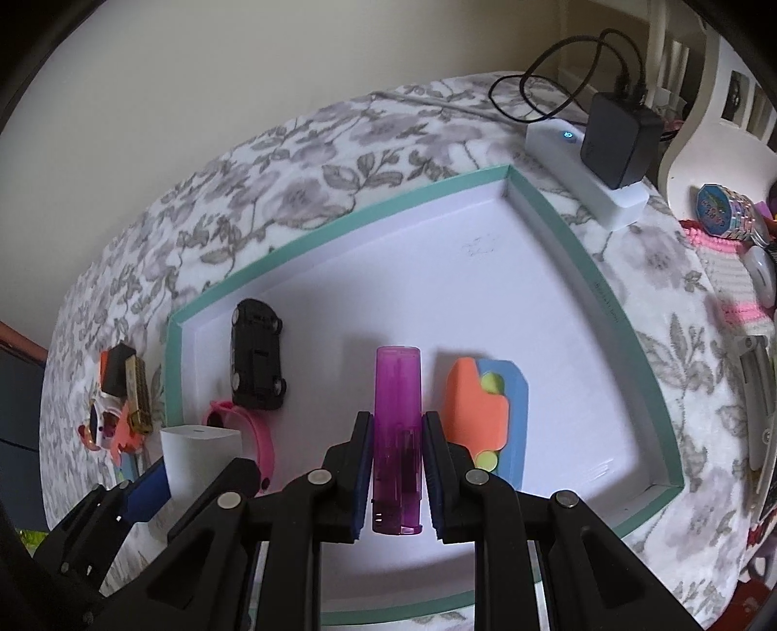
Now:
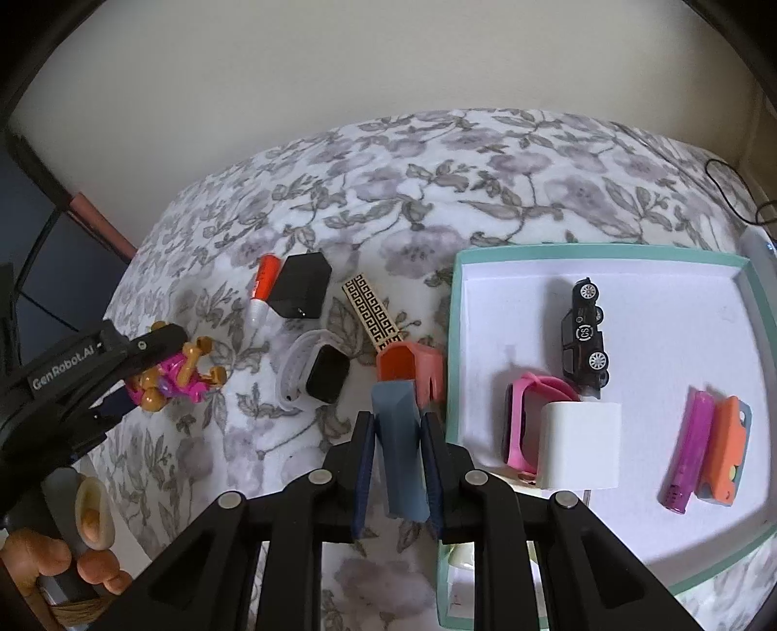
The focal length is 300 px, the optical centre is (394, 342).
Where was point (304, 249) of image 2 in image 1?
[123, 337]
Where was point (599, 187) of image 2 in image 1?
[318, 178]
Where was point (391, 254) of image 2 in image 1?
[161, 326]
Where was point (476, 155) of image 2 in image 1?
[223, 200]
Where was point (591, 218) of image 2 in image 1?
[294, 221]
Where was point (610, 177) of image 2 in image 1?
[333, 161]
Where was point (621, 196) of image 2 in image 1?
[340, 176]
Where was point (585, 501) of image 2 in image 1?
hidden
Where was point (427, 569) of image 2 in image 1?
hidden
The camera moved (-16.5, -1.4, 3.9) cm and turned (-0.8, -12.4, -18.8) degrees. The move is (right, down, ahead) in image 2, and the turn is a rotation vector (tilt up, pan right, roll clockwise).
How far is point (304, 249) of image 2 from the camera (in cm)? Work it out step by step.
Match in image 1: (123, 337)
Lens distortion: too large to triangulate
Depth by eye ≈ 28.8 cm
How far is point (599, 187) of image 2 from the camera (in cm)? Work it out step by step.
Match in image 1: (318, 178)
Lens distortion: too large to triangulate
Depth by eye ≈ 21.2 cm
